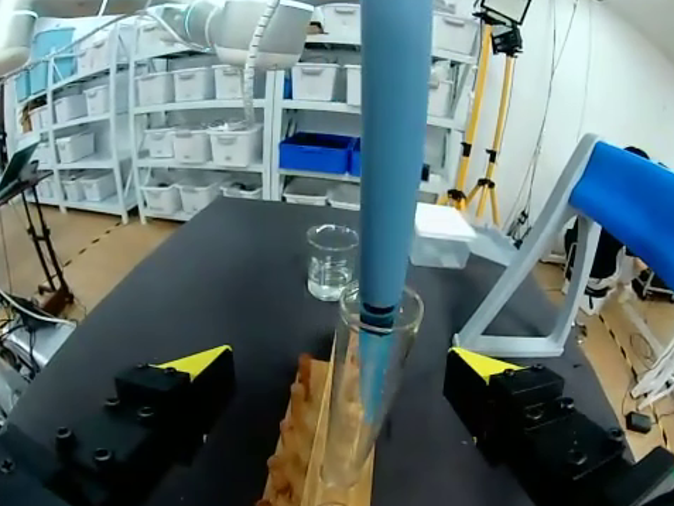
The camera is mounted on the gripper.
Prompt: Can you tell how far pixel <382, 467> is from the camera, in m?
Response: 0.20 m

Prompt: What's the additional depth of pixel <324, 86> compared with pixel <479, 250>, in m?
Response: 1.10 m

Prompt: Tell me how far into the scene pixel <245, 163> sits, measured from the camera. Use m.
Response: 1.73 m

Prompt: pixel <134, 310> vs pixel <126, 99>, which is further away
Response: pixel <126, 99>

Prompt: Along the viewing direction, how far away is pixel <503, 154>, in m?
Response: 2.03 m

